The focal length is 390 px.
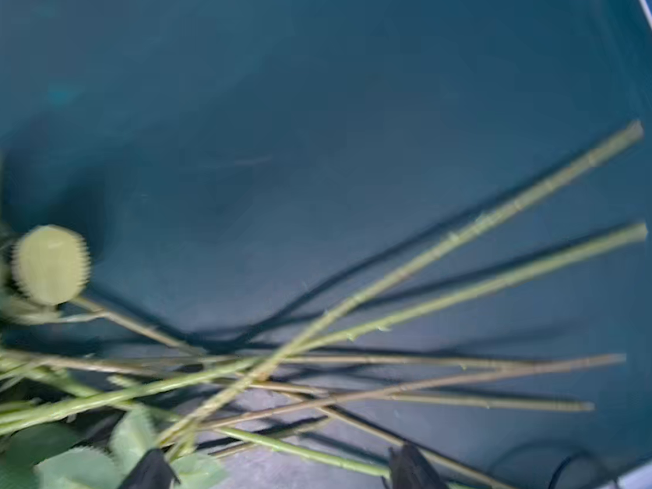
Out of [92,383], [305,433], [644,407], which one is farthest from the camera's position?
[644,407]

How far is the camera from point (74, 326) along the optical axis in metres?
0.209

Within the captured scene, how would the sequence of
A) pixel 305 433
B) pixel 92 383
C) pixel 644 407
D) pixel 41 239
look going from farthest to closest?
1. pixel 644 407
2. pixel 305 433
3. pixel 92 383
4. pixel 41 239

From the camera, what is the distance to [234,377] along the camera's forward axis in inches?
8.67

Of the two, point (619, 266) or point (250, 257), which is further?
point (619, 266)

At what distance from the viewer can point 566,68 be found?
261 millimetres

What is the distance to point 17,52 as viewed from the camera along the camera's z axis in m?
0.207

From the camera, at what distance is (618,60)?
267 millimetres

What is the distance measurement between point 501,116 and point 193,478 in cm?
25.9

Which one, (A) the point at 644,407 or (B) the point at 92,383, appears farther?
(A) the point at 644,407

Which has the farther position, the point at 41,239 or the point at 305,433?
the point at 305,433

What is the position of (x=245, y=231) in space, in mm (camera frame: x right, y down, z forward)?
(-49, -7, 227)

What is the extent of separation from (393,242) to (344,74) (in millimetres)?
97

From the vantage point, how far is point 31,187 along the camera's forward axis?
206 mm

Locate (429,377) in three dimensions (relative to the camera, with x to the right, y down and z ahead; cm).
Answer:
(5.9, 7.4, 24.2)

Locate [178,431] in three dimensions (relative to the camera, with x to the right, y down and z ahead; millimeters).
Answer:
(-83, 97, 207)

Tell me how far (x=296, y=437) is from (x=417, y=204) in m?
0.147

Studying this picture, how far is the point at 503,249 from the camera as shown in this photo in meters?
0.252

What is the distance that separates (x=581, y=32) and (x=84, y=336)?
34.1 centimetres

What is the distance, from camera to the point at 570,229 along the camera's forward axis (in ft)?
0.851

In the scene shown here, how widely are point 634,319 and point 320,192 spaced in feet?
0.668

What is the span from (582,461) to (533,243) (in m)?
0.126

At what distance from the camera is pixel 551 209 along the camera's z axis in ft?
0.845
